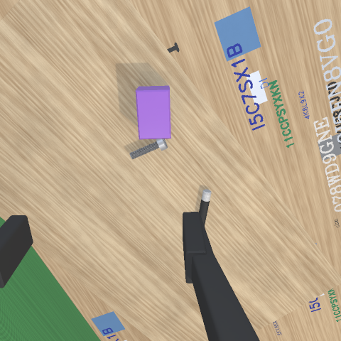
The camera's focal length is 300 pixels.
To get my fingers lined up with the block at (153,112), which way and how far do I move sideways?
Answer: right: 1.2 centimeters
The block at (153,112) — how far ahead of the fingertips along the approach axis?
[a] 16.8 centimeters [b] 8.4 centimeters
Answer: a
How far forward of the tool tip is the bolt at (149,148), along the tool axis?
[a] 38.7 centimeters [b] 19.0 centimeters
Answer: b
